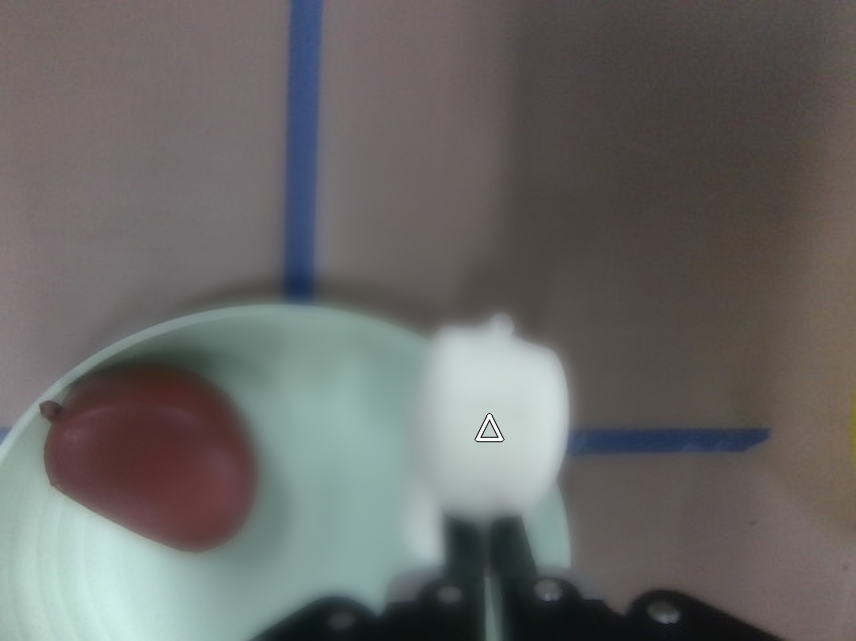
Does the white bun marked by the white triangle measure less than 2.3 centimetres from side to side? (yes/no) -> no
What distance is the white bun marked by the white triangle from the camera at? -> around 15.0 centimetres
